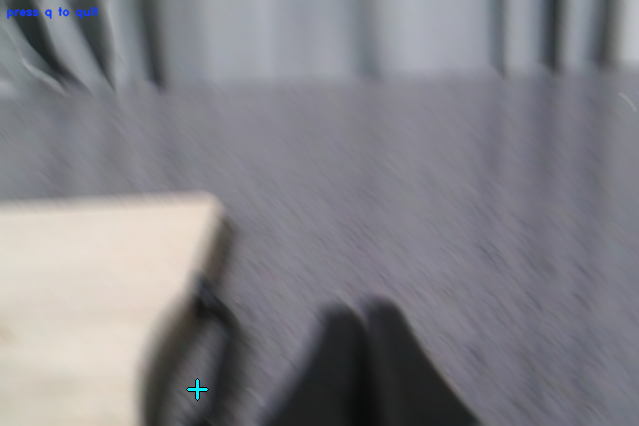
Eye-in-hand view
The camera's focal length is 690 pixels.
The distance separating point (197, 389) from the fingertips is 6.5 inches.
